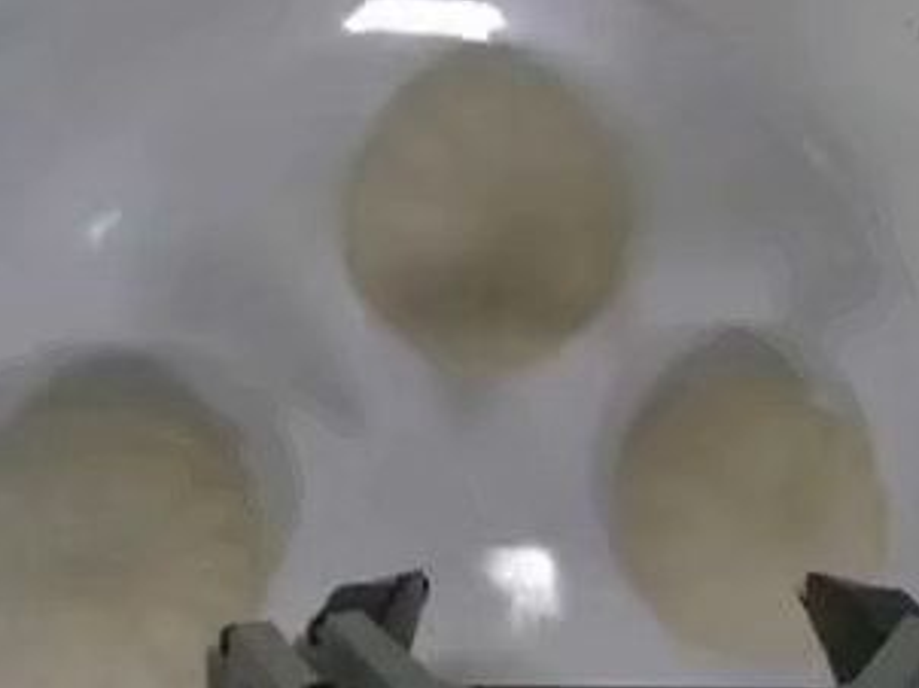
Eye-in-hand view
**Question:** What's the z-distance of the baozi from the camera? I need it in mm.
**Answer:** 282 mm

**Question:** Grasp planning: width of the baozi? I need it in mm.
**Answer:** 84 mm

